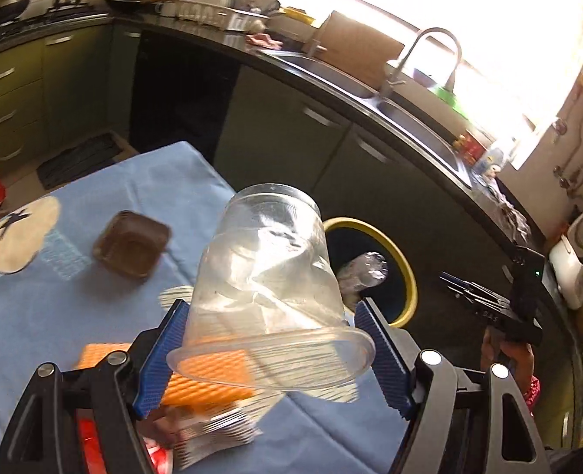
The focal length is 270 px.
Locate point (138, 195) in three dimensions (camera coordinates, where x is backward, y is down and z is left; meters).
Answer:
(-0.283, -0.051, 0.184)

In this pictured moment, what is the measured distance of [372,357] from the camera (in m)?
0.085

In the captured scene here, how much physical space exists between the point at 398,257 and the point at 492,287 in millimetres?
508

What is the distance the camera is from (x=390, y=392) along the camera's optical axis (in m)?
0.073

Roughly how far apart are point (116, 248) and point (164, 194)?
0.344 feet

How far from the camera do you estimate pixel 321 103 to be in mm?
685

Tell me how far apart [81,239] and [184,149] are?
0.643 feet

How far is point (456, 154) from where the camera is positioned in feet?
2.889

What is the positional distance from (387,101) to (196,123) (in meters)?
0.765

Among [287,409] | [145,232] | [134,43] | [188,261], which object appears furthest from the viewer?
[134,43]

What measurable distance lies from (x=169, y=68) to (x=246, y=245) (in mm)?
1084

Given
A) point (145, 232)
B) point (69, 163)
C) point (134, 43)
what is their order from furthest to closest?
point (69, 163)
point (134, 43)
point (145, 232)

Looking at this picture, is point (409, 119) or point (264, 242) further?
point (409, 119)

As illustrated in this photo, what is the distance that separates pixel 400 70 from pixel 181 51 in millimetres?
844

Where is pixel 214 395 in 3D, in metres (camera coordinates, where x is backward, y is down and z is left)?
(-0.164, 0.116, 0.054)

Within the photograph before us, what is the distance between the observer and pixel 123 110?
1089mm

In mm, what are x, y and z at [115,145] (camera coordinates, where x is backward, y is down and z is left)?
(-1267, -549, 1031)

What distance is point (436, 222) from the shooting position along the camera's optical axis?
27.88 inches

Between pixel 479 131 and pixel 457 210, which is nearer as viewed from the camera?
pixel 457 210

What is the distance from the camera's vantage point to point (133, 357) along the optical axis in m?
0.069

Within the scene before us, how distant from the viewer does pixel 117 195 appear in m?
0.264

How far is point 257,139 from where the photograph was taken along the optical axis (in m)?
0.850
